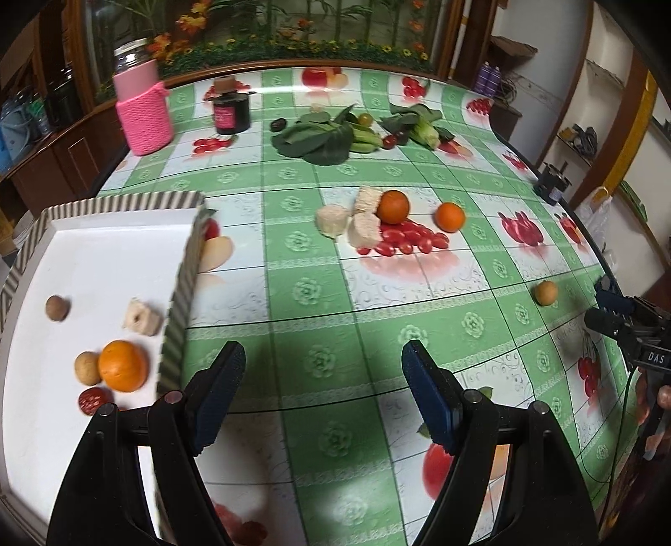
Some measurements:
How far is the pale chunk seen at 142,321 away from the pink-sleeved jar seen at 142,105 in centimetres? Just the number.
31.1
I want to know how far the pink-sleeved jar seen at 142,105 is from the camera. Use centimetres. Just the number.
23.1
Roughly how far is the white striped-rim tray seen at 105,251 from the dark jar seen at 232,113 in the actual scene in centimetres? Just the number.
25.2
what is distance of the white striped-rim tray seen at 105,251 to the camera
Use centimetres. Just the number.
18.0
Relative to the camera, is point 334,497 farther off than the pale chunk seen at 142,321?
Nope
Under 50 centimetres from the camera, the dark jar seen at 232,113?
Yep
distance point 243,458 and point 334,497
Use centimetres. Just the number.
5.7
